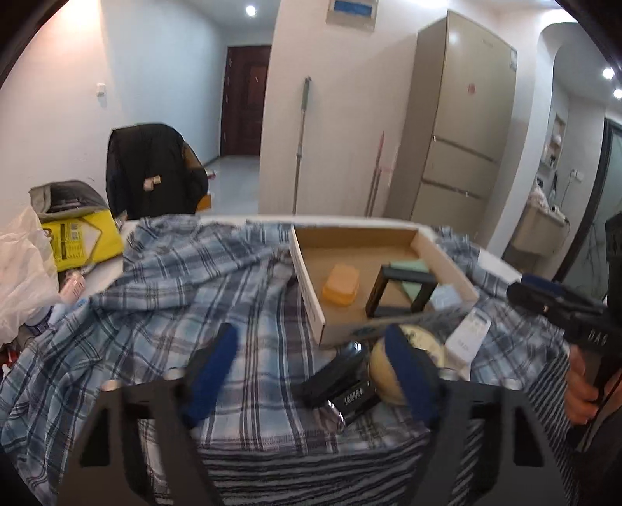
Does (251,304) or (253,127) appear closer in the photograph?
(251,304)

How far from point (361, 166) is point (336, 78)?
2.129ft

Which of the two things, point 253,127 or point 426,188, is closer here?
point 426,188

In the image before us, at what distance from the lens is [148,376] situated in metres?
0.167

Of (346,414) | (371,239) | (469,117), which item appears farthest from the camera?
(469,117)

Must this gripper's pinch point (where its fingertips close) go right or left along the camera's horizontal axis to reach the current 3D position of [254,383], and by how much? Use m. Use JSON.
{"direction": "left", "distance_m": 0.050}

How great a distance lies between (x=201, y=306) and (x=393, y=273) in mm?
224

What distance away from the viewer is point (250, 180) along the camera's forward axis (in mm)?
2930

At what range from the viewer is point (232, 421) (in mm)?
159

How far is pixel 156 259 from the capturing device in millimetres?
296

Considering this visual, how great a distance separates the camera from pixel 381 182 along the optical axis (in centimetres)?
160.5

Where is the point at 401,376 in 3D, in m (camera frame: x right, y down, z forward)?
(0.037, 0.047, 0.086)

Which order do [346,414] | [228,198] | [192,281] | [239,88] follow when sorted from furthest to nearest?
[239,88] > [228,198] > [192,281] > [346,414]

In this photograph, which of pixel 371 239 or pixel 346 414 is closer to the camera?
pixel 346 414

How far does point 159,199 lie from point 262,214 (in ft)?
2.649

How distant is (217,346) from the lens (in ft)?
0.291

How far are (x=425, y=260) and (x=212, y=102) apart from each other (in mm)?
3980

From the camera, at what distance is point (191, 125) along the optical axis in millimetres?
2517

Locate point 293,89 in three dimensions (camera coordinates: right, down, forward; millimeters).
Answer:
(-113, -1115, 1241)

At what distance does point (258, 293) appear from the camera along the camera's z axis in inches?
11.34

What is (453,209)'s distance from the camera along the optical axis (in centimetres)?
120.6

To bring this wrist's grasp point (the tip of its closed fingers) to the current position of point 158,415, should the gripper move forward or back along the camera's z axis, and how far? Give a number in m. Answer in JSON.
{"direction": "back", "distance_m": 0.082}

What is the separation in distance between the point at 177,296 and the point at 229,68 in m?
4.438

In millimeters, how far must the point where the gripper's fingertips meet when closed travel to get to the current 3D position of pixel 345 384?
103

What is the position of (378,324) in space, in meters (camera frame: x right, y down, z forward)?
(0.069, 0.064, 0.235)

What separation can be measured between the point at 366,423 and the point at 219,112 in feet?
14.728

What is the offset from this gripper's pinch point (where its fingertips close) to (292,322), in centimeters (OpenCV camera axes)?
(-2.2, 3.3, 13.6)
